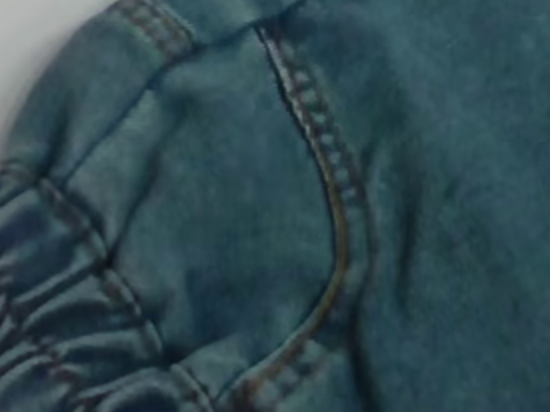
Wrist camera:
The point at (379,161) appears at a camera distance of 13 inches.
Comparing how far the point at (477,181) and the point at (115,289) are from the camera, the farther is the point at (477,181).
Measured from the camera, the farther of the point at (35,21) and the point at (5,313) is the point at (35,21).
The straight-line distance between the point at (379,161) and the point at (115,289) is 3 inches.
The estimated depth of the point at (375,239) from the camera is 13 inches.
